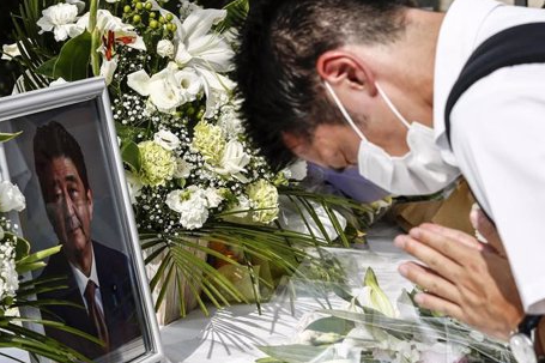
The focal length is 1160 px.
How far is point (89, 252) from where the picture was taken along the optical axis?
68.5 inches

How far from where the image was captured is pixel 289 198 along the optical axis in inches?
91.5

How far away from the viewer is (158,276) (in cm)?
204

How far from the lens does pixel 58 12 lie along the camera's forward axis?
201cm

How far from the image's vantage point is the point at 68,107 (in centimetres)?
176

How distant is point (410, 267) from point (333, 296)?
52 centimetres

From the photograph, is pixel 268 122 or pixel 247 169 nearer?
pixel 268 122

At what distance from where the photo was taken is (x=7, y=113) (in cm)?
161

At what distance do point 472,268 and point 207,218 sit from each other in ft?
3.11

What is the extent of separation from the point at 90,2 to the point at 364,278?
0.72m

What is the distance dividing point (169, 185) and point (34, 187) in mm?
436

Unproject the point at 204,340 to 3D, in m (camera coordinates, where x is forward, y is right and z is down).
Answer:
(2.02, -0.12, 0.28)

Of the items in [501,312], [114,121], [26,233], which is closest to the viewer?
[501,312]

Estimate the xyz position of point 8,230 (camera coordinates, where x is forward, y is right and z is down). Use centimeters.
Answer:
(156, -36, 7)

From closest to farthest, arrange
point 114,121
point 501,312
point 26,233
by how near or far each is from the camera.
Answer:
point 501,312
point 26,233
point 114,121

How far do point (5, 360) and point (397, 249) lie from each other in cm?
94

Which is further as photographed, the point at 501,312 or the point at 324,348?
the point at 324,348

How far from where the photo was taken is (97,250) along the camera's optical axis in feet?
5.77

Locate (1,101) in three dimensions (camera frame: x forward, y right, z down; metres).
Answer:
(1.60, -0.37, -0.11)

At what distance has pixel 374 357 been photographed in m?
1.64

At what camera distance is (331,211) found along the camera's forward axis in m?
2.30

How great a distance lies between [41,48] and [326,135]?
0.95 m

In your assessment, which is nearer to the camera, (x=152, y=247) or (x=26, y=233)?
(x=26, y=233)
